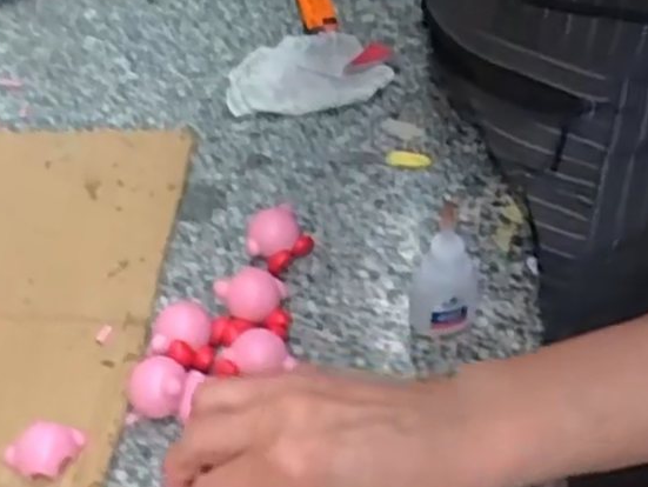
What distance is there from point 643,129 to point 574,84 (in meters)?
0.041

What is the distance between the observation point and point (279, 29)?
2.241ft

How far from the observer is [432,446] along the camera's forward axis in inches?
14.45

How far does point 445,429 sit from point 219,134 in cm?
29.9

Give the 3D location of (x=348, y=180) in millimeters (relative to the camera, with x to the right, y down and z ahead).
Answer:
(15, -40, 562)

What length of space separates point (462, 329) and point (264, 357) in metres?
0.107

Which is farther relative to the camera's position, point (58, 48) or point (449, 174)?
point (58, 48)

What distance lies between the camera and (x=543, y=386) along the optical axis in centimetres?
38.1

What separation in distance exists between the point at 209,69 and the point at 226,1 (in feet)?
0.294

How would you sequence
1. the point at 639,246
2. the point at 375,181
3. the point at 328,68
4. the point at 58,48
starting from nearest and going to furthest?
the point at 639,246 → the point at 375,181 → the point at 328,68 → the point at 58,48

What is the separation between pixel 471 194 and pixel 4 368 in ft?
0.925

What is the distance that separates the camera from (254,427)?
1.226 feet

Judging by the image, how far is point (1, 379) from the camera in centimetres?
46.7

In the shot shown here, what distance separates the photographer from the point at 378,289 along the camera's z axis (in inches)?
19.79

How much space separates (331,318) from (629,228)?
167 millimetres

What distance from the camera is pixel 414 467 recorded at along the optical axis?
1.199 ft

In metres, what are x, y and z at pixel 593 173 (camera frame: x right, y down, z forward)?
(0.143, -0.038, 0.488)

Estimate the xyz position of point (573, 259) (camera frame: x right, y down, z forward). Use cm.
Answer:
(14.0, 0.8, 52.2)

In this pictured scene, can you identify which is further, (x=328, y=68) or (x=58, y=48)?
(x=58, y=48)

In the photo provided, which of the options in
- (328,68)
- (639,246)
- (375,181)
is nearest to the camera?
(639,246)

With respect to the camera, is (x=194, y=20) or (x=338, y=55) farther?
(x=194, y=20)

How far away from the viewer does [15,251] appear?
52.6 cm

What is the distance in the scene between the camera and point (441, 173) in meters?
0.562
